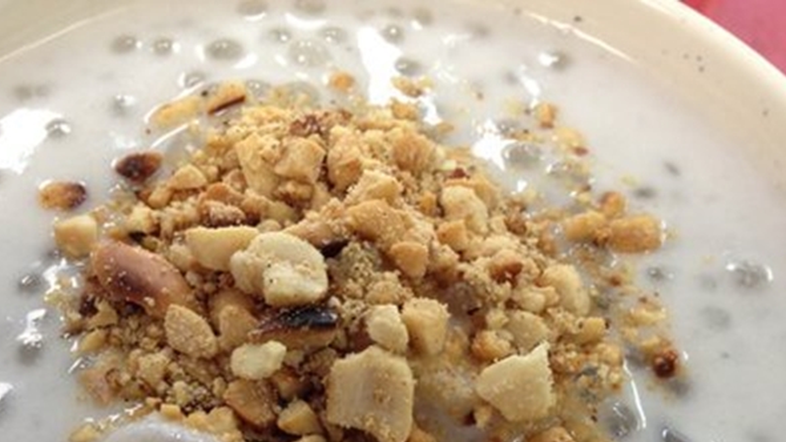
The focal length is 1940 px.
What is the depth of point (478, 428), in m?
0.212
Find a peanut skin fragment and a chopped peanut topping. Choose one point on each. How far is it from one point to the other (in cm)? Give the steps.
Peanut skin fragment: pixel (138, 277), depth ≈ 21.6 cm
Chopped peanut topping: pixel (370, 313), depth ≈ 21.0 cm
Gap across the image ≈ 2.6 cm
Depth gap = 21.6 - 21.0 = 0.6 cm
Total distance = √(gap across the image² + depth gap²) = √(2.6² + 0.6²) = 2.7 cm
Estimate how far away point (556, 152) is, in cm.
24.3
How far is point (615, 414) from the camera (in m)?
0.216
